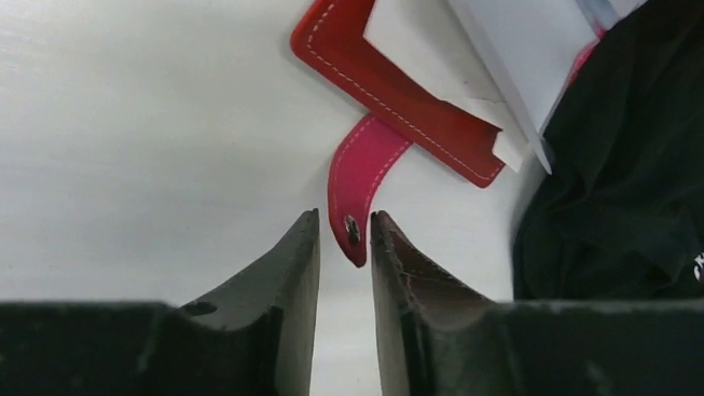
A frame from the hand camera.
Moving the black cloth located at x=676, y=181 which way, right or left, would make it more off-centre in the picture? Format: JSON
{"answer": "right"}

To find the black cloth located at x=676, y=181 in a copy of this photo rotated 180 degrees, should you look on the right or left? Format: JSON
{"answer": "left"}

